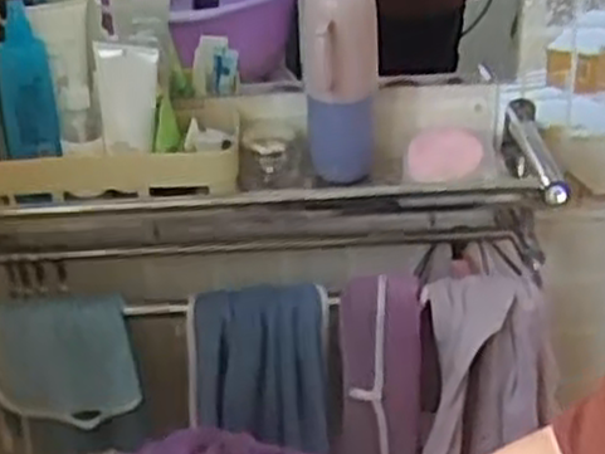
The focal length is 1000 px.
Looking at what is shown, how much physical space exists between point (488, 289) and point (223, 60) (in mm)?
358

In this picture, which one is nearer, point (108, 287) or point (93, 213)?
point (93, 213)

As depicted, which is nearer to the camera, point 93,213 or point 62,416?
point 93,213

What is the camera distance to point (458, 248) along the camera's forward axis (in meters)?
1.04

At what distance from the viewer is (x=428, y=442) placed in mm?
1029

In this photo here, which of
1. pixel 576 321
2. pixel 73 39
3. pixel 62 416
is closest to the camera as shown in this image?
pixel 73 39

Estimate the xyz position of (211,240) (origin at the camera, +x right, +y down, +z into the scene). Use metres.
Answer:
(-0.090, 0.014, 0.990)

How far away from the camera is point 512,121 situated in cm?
100.5

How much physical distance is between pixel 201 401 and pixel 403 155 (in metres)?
0.32

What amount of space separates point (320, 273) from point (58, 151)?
1.001 feet

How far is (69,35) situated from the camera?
876mm

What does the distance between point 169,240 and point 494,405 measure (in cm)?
37.6

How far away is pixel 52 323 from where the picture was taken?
0.92m

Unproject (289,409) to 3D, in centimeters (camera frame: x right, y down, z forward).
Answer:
(-1.3, 18.5, 101.4)

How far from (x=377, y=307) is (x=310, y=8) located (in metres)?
0.29

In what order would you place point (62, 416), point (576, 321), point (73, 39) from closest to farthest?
point (73, 39)
point (62, 416)
point (576, 321)

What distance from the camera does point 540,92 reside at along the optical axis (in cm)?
99.5

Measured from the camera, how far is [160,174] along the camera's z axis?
0.89 meters

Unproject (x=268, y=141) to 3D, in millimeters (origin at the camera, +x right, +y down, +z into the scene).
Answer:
(-33, -85, 983)

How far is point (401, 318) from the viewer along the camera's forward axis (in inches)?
37.80

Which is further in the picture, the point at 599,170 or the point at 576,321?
the point at 576,321

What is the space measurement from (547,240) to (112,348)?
475mm

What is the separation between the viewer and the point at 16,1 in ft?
2.74
